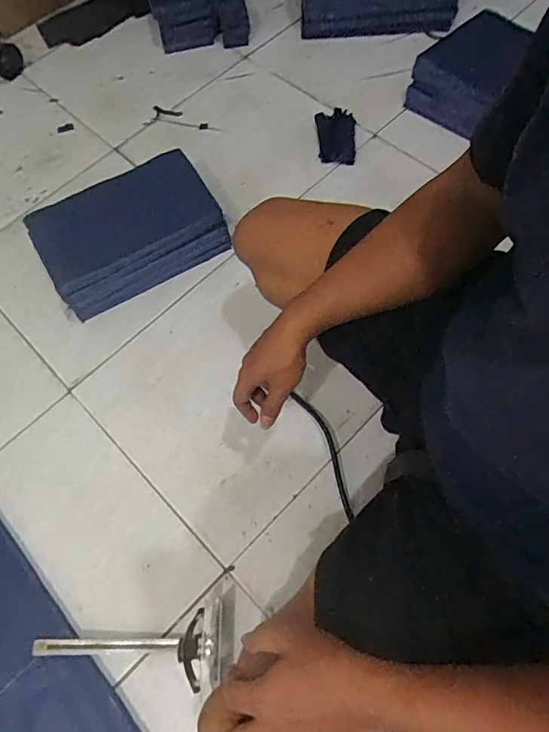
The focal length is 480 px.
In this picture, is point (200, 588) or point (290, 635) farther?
point (200, 588)

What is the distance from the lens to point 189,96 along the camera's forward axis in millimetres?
1132

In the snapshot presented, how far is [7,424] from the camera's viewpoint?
0.819 meters

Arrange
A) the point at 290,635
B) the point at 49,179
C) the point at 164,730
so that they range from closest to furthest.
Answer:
the point at 290,635, the point at 164,730, the point at 49,179

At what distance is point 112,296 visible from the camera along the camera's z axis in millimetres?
869

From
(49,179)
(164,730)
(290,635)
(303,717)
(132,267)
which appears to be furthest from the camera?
(49,179)

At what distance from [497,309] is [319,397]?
37.1cm

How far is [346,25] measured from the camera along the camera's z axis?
1169mm

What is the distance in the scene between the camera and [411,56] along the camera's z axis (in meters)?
1.118

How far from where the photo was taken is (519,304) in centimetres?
44.8

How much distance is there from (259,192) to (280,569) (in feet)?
2.351

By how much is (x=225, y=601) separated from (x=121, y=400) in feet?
1.153

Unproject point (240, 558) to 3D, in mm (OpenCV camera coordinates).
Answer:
(-50, 278, 702)

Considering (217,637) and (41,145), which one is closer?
(217,637)

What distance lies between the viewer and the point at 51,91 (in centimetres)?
114.2

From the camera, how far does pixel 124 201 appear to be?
2.764 ft

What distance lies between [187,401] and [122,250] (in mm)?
278

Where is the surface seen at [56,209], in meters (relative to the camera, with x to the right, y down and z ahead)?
(-0.385, -0.277, 0.857)

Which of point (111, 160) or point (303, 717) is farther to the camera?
point (111, 160)

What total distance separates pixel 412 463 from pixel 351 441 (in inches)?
10.89

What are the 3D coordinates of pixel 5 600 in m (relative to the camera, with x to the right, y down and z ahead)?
(-0.380, 0.331, 0.684)

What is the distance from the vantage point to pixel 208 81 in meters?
1.158

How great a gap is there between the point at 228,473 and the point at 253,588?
0.169 metres
